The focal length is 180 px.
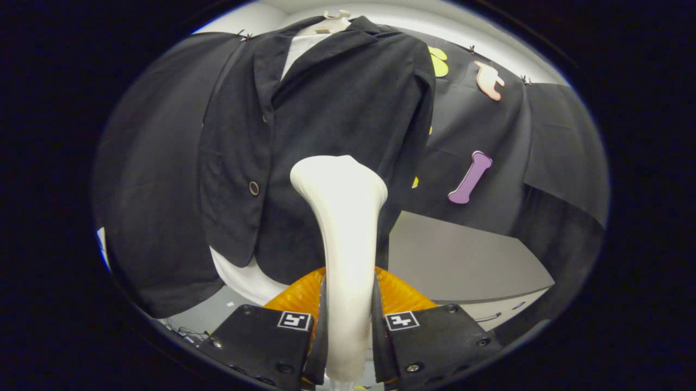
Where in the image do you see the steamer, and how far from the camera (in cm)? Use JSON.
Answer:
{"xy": [342, 239], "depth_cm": 11.6}

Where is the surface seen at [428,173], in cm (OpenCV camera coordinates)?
(32.9, -12.1, 70.7)

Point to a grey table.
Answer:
(461, 260)

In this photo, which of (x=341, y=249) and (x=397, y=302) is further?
(x=341, y=249)

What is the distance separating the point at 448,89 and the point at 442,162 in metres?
0.394

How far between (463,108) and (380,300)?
2.711 feet

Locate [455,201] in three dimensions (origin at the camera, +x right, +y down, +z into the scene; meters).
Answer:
(0.496, 0.022, 0.741)

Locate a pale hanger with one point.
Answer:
(333, 23)

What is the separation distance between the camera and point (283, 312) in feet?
0.204

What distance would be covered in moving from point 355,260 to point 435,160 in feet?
2.312

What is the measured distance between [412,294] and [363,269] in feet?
0.127

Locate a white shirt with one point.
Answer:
[244, 279]

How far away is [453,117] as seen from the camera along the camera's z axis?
1.882 ft

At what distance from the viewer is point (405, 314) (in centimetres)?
6.4

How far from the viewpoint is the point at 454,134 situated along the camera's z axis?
23.84 inches

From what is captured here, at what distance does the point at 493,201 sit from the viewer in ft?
2.210

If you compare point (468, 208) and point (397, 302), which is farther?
point (468, 208)

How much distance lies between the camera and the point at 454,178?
2.280 feet

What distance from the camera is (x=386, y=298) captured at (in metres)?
0.089

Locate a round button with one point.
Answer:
[254,188]

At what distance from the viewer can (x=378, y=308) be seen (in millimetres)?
78

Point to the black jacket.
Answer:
(325, 136)

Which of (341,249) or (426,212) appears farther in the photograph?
(426,212)
